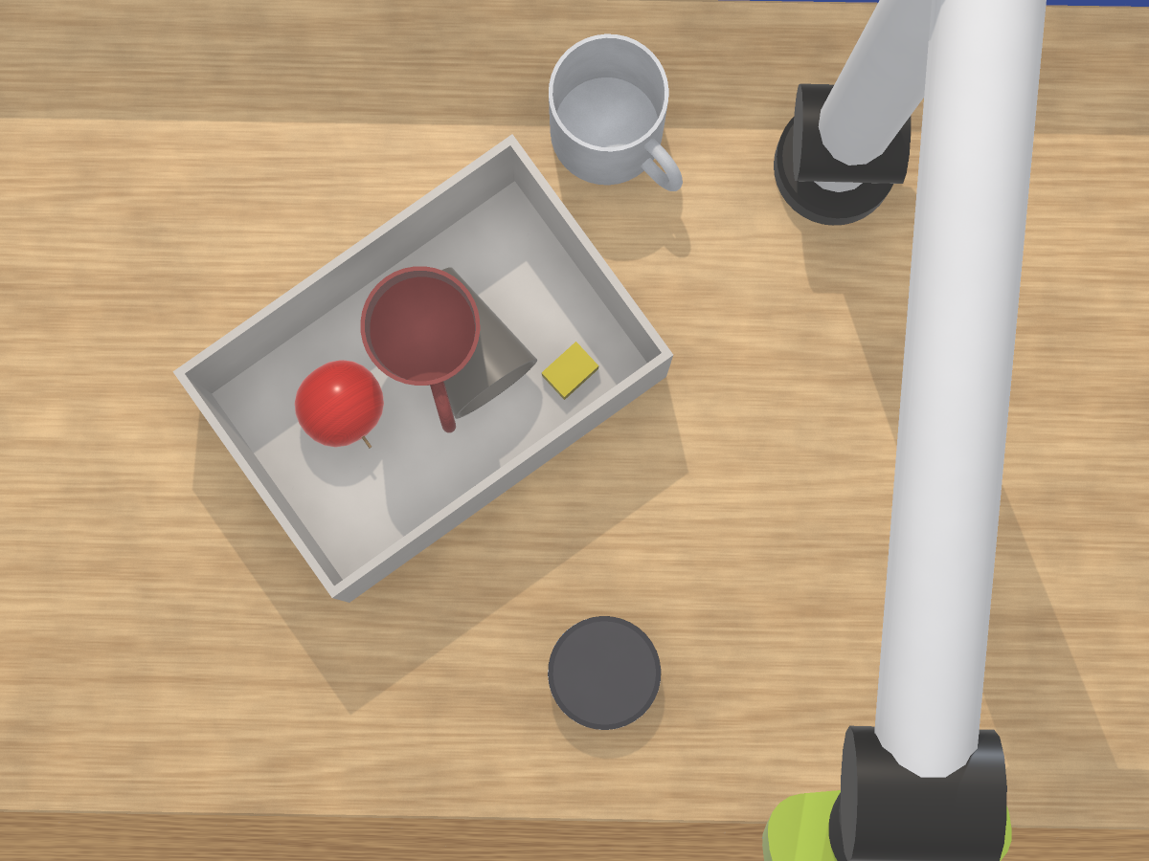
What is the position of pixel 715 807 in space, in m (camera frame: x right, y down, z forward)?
(0.107, 0.287, 1.643)

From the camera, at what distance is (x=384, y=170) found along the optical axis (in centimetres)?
169.6

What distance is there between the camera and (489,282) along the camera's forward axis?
5.522 ft

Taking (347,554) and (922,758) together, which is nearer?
(922,758)

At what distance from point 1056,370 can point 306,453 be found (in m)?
0.584

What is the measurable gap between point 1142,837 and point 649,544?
116.7cm

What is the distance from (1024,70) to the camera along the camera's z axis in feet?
3.393

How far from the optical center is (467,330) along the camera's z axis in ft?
5.244

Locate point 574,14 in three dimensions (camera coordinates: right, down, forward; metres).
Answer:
(0.000, -0.328, 1.709)

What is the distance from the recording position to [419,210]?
5.172 feet

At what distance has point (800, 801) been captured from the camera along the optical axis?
51.02 inches

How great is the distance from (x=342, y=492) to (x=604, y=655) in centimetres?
23.9

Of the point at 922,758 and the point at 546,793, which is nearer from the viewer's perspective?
the point at 922,758

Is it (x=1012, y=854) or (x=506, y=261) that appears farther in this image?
(x=1012, y=854)

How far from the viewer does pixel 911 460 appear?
1094mm

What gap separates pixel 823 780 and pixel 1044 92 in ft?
1.852

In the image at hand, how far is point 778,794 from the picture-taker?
1.644 meters

